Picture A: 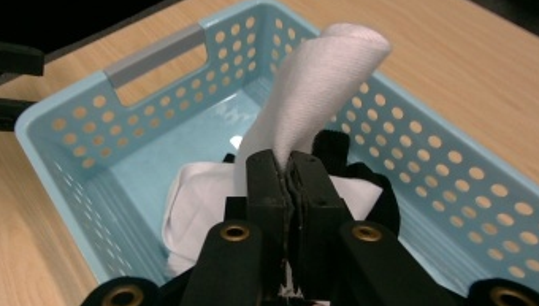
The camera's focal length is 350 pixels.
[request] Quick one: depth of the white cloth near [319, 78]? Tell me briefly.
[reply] It's roughly 3.9 inches from the lens.
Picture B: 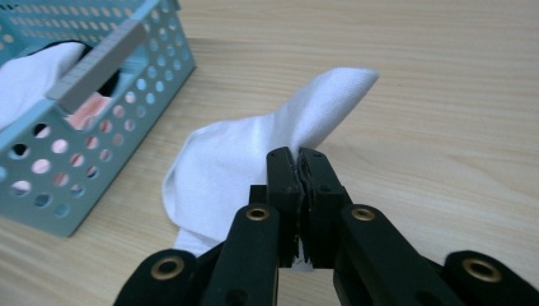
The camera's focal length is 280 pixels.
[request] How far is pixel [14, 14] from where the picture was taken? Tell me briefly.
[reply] 12.9 inches from the camera.
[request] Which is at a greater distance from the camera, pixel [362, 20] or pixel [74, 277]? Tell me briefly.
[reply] Pixel [362, 20] is deeper.
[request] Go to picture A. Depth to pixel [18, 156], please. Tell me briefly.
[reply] The camera is 11.2 inches from pixel [18, 156].
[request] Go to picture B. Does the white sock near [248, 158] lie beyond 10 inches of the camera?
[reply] no
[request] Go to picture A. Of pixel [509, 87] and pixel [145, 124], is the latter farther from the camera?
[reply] no
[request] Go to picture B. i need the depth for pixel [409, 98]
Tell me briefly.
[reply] About 8.6 inches.
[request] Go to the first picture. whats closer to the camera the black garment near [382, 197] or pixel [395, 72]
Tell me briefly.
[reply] Looks like the black garment near [382, 197].
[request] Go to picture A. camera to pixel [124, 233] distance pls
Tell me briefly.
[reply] 9.8 inches or so.
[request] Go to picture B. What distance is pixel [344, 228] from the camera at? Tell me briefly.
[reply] Its depth is about 2.6 inches.
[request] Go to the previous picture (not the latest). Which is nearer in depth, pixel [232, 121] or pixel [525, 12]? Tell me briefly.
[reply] Going with pixel [232, 121].
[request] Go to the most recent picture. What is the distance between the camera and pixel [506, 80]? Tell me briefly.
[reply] Somewhere near 8.5 inches.
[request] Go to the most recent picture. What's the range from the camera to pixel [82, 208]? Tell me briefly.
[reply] 7.6 inches.
